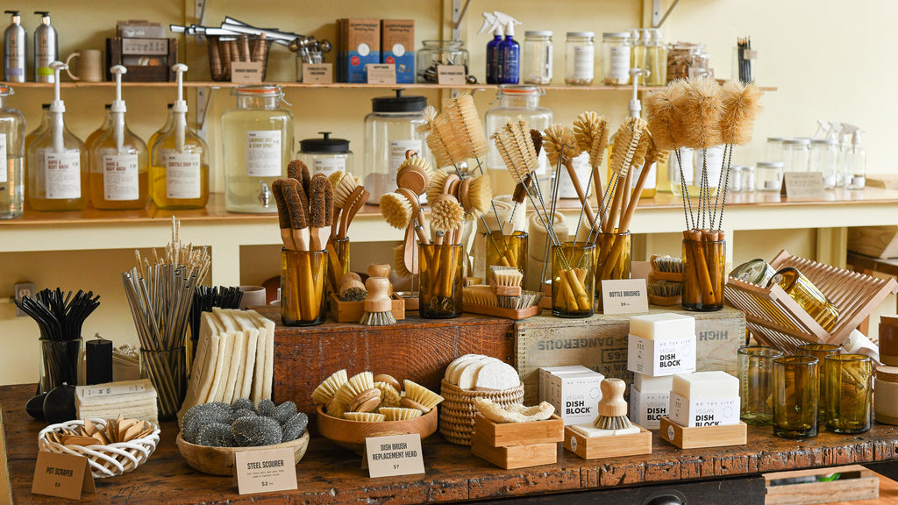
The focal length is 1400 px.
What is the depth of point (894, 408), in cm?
206.6
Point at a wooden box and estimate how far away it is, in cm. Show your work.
Position in the image: (608, 444)
Opposite edges: (564, 444), (651, 444)
Apparent size = 651 - 564 = 87 px
True size ≈ 12.0 cm
Distance from the camera = focal length * true size / apparent size = 1400 * 12.0 / 87 = 193.1 cm
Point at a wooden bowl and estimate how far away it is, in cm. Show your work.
Position in the image: (225, 454)
Opposite edges: (184, 458), (308, 445)
Apparent size = sqrt((308 - 184)^2 + (458 - 445)^2) = 125 px
True size ≈ 16.5 cm
Distance from the camera = focal length * true size / apparent size = 1400 * 16.5 / 125 = 184.8 cm
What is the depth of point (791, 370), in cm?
198.4
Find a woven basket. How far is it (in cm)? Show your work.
Position in the image: (103, 453)
Opposite edges: (38, 441), (149, 457)
Apparent size = sqrt((149 - 38)^2 + (457 - 441)^2) = 112 px
True size ≈ 14.8 cm
Distance from the camera = focal length * true size / apparent size = 1400 * 14.8 / 112 = 185.0 cm
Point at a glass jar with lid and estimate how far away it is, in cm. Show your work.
Position in the image: (255, 147)
Opposite edges: (248, 212), (262, 85)
Apparent size = sqrt((262 - 248)^2 + (212 - 85)^2) = 128 px
True size ≈ 31.6 cm
Distance from the camera = focal length * true size / apparent size = 1400 * 31.6 / 128 = 345.6 cm
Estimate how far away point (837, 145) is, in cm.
416.2
